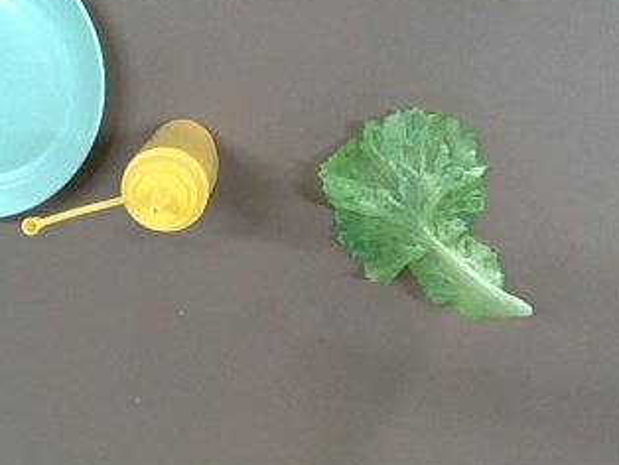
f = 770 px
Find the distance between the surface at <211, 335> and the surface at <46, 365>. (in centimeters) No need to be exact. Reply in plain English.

The real-world distance between the surface at <211, 335> and the surface at <46, 365> is approximately 14 cm.

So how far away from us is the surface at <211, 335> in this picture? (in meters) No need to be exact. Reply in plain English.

The camera sees the surface at <211, 335> at a depth of 0.58 m.

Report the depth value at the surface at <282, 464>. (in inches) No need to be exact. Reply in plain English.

Measured from the camera, the surface at <282, 464> is 24 in away.

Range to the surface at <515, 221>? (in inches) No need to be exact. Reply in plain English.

The distance between the lens and the surface at <515, 221> is 22 in.

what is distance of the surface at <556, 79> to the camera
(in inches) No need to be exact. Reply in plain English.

In camera coordinates, the surface at <556, 79> has a depth of 21 in.

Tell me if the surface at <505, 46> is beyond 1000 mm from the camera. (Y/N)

N.

